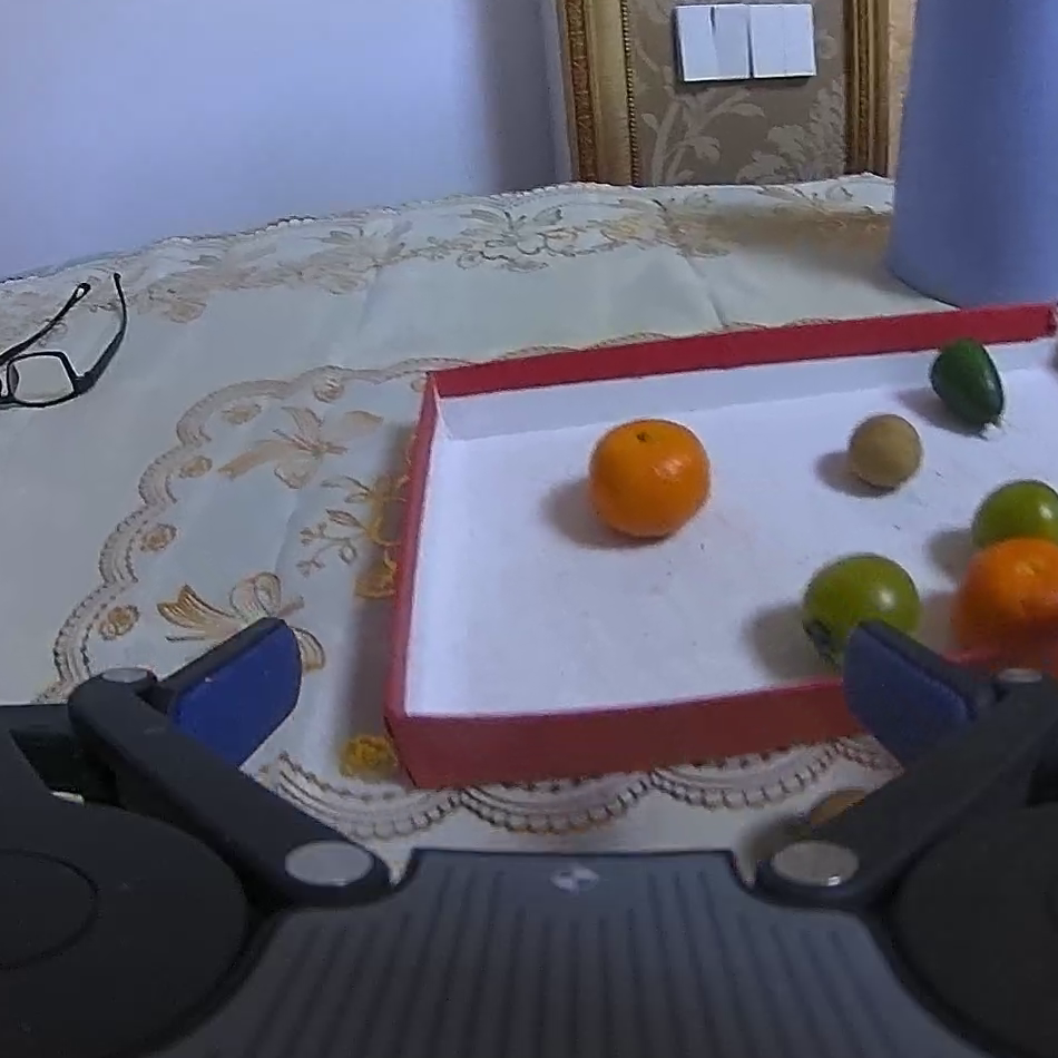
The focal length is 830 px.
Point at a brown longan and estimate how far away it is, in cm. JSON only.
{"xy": [883, 450], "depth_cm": 30.0}
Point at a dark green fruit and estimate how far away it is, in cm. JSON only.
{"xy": [967, 381], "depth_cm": 33.1}
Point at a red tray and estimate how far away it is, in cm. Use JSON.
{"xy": [597, 727], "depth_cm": 19.9}
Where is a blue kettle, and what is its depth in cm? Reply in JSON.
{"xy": [1009, 109], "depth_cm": 38.8}
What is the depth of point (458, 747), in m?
0.203
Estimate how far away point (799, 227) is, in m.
0.582
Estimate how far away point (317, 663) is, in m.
0.257
